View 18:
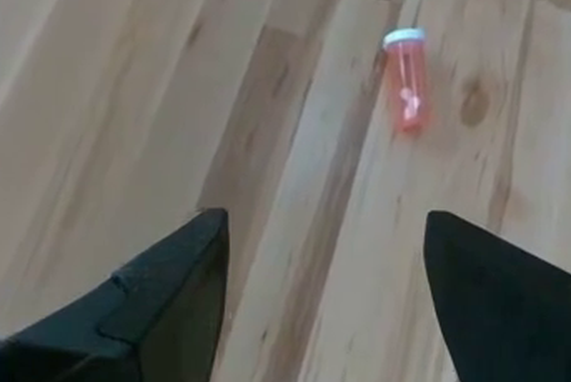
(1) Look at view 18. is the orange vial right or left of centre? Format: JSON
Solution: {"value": "right"}
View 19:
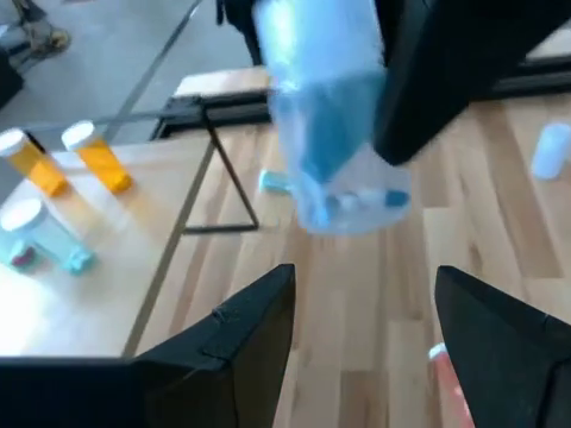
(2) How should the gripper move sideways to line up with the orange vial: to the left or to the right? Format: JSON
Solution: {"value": "left"}
